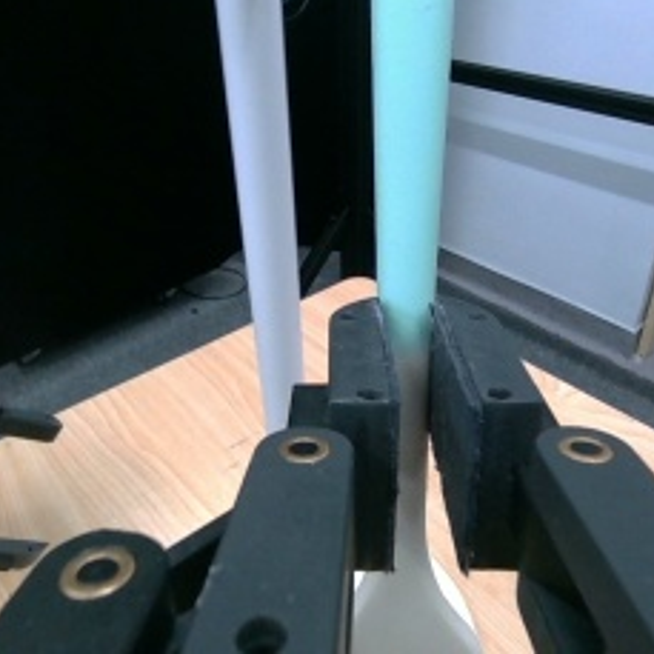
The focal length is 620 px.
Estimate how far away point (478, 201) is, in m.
1.766
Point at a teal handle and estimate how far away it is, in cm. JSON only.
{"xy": [412, 141], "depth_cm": 8.6}
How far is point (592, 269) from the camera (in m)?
1.586
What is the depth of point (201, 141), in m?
1.666
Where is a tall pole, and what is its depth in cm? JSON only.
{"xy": [261, 169], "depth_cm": 19.6}
